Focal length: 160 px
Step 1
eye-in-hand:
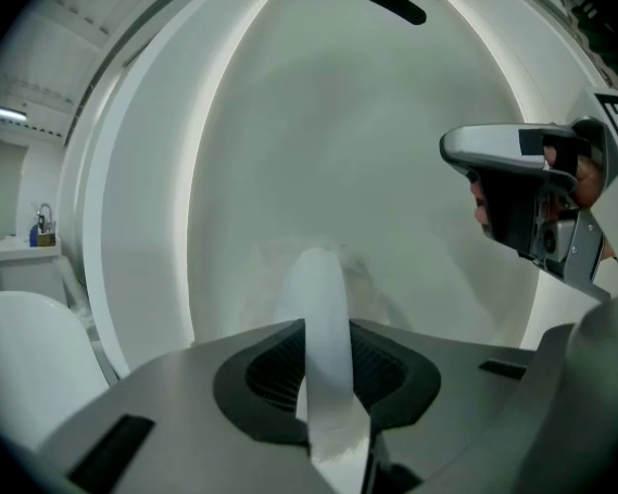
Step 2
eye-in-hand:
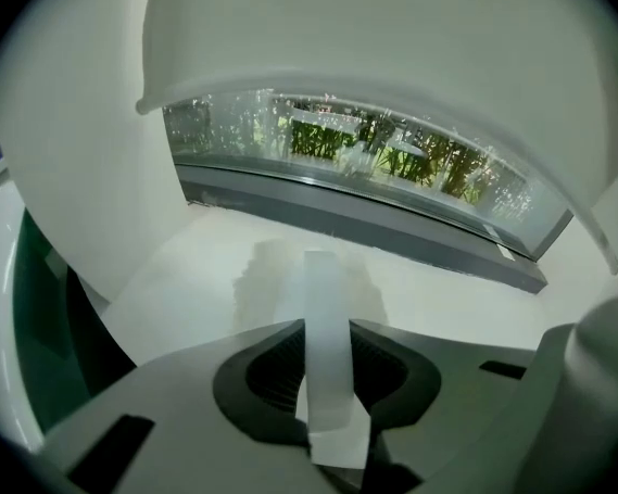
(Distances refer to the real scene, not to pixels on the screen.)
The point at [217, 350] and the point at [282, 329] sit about 0.038m from each other.
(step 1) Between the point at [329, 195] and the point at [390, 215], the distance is 0.095m.
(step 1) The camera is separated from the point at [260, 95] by 0.243m.
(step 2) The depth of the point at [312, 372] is 0.080m.
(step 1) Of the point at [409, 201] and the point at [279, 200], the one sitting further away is the point at [279, 200].
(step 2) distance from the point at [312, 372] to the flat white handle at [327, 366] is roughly 0.009m
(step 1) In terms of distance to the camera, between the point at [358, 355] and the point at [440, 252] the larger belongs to the point at [440, 252].
